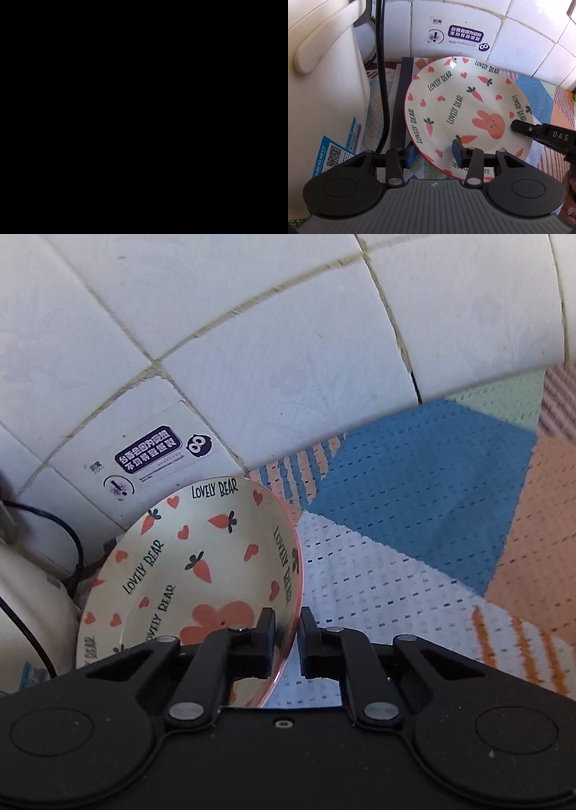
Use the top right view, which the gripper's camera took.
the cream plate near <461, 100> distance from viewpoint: 8.2 inches
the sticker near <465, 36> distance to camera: 8.1 inches
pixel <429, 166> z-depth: 6.3 inches
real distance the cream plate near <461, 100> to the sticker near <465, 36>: 4.6 inches
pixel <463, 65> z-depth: 8.9 inches
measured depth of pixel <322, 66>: 2.4 inches
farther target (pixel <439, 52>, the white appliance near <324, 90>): pixel <439, 52>
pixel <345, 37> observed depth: 3.1 inches
